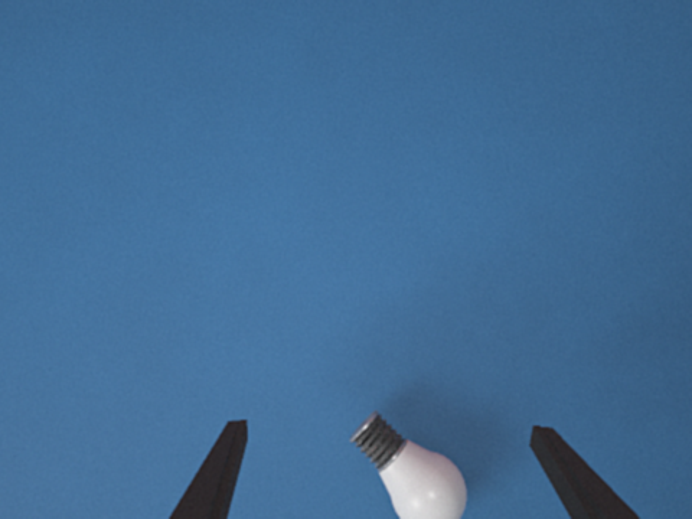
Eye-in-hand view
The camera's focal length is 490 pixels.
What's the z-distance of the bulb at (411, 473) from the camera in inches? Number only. 5.1
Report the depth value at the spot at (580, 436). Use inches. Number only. 6.0
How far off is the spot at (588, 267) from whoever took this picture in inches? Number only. 6.5
